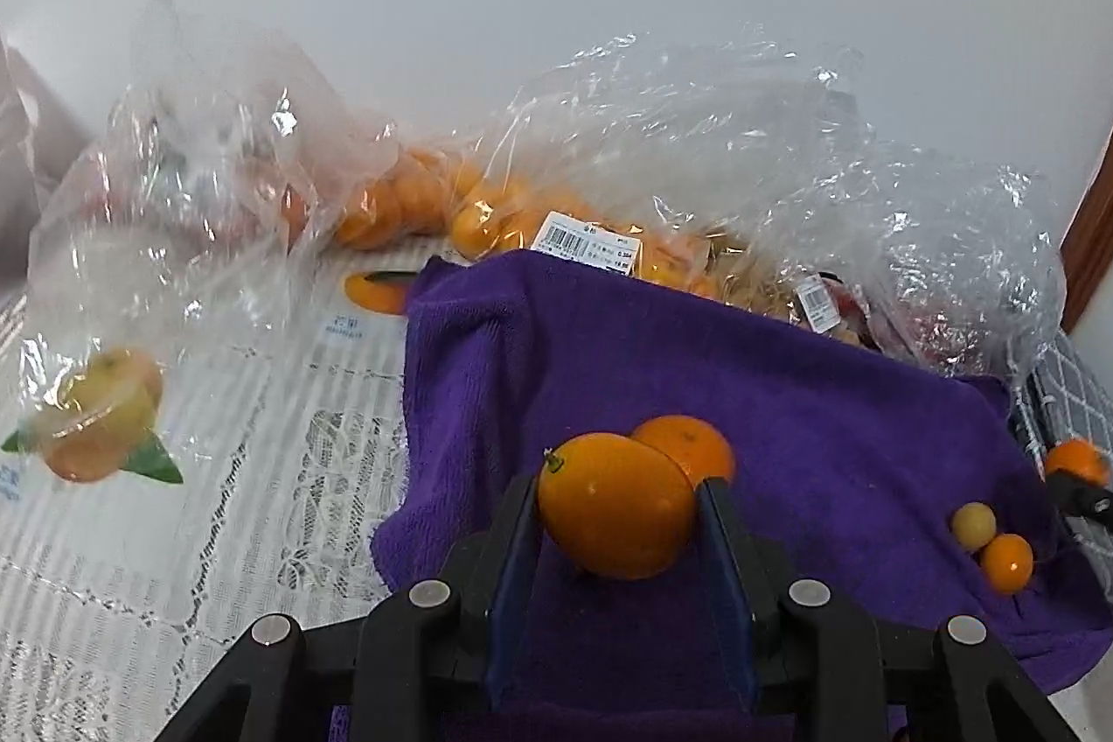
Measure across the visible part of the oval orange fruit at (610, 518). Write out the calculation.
Real size ≈ 3.0 cm
Edges: (594, 572), (635, 440)
Apparent size = √((635 - 594)² + (572 - 440)²) = 138 px
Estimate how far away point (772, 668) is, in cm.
6.7
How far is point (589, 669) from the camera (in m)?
0.137
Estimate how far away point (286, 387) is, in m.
0.181
